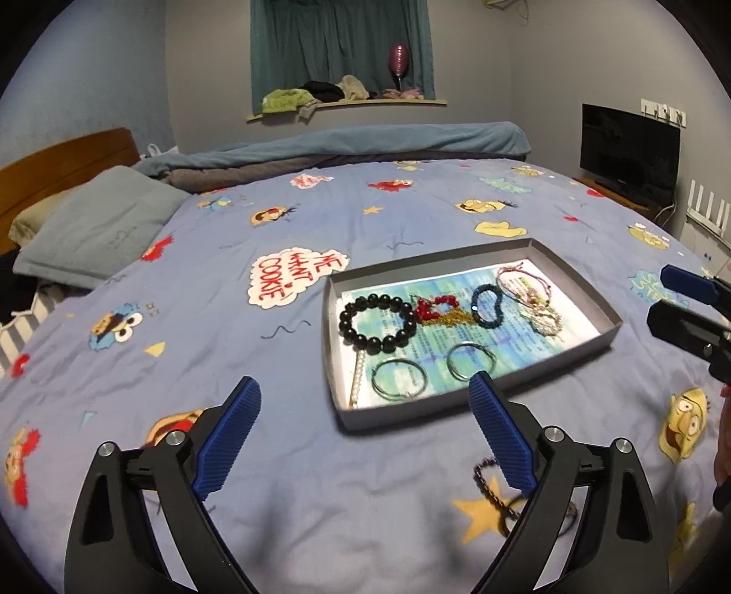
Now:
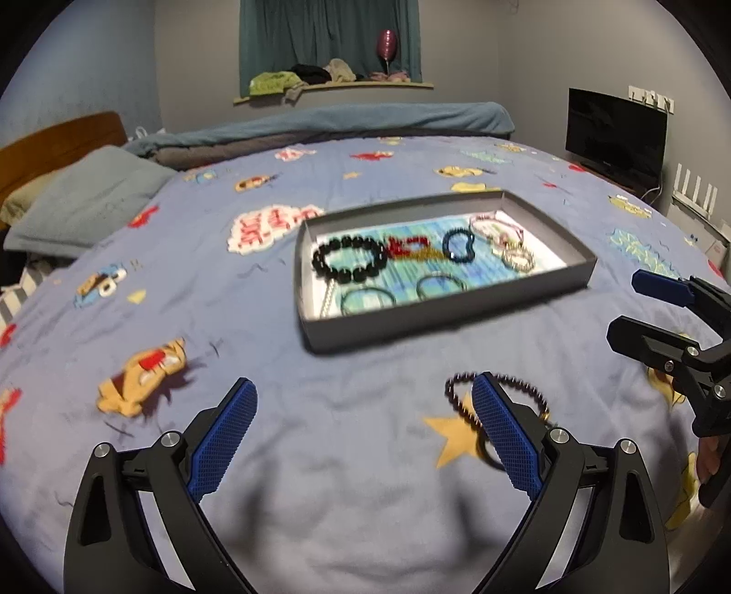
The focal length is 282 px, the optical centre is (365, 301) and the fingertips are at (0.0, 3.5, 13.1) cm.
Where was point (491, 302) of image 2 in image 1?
[521, 378]
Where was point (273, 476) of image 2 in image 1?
[320, 556]
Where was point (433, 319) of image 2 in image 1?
[464, 401]
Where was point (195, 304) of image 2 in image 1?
[219, 366]
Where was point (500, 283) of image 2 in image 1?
[530, 358]
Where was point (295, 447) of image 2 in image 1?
[338, 531]
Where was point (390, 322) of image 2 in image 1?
[422, 407]
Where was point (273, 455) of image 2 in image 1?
[318, 538]
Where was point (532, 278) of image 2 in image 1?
[562, 355]
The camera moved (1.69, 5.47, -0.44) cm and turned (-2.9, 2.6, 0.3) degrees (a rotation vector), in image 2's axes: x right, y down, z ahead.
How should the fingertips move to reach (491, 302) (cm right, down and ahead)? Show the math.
Match in image 1: (521, 378)
Lens distortion: too large to triangulate
Depth by eye ≈ 21.4 cm
Right of the camera ≈ 10.3 cm
Down from the camera ≈ 0.1 cm
From the fingertips = (right, down, depth) - fingertips = (10.3, 0.1, 21.4) - (0.0, 3.5, 13.1) = (10.3, -3.4, 8.3) cm
Is that point where the fingertips would close? no
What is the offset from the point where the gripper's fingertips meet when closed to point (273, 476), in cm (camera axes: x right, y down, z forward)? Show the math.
Match in image 1: (320, 556)
Lens distortion: too large to triangulate
Depth by eye ≈ 12.9 cm
Right of the camera ≈ -5.1 cm
Down from the camera ≈ 9.7 cm
From the fingertips = (right, down, depth) - fingertips = (-5.1, 9.7, 12.9) - (0.0, 3.5, 13.1) = (-5.1, 6.2, -0.2) cm
Is that point where the fingertips would close? no
